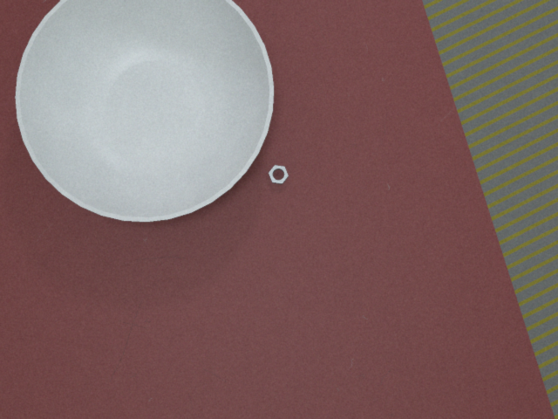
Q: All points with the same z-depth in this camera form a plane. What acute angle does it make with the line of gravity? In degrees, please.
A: 84°
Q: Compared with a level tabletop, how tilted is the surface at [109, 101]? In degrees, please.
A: 1°
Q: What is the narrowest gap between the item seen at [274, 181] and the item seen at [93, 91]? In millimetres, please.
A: 30 millimetres
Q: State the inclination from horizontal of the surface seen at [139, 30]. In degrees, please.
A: 37°
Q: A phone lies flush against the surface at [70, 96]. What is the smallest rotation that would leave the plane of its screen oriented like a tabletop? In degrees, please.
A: 42°
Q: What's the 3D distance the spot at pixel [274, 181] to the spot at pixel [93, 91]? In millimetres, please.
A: 153 millimetres
